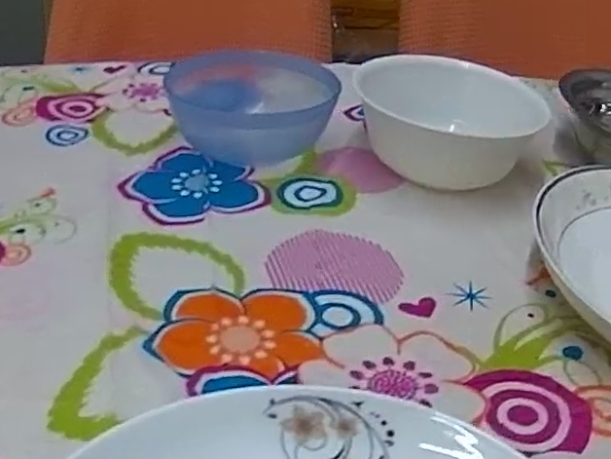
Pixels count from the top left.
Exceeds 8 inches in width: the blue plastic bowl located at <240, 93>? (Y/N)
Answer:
N
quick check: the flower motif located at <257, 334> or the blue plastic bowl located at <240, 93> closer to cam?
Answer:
the flower motif
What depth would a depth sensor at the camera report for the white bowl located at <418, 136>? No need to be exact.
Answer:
14 inches
